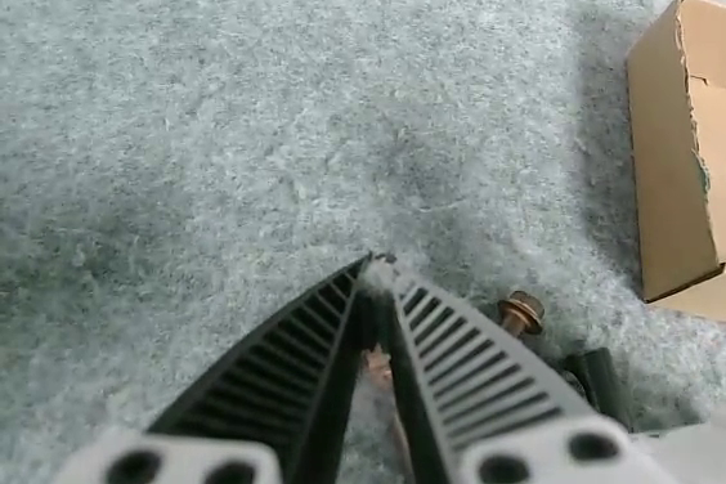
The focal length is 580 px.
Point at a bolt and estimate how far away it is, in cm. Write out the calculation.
Position in the image: (521, 310)
Opposite edges: (501, 316), (544, 310)
Apparent size = sqrt((544 - 501)^2 + (316 - 310)^2) = 43 px
Actual size ≈ 1.8 cm
Depth = focal length * actual size / apparent size = 580 * 1.8 / 43 = 24.3 cm
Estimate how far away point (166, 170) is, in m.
0.23
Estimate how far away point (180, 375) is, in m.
0.20
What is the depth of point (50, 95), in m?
0.24
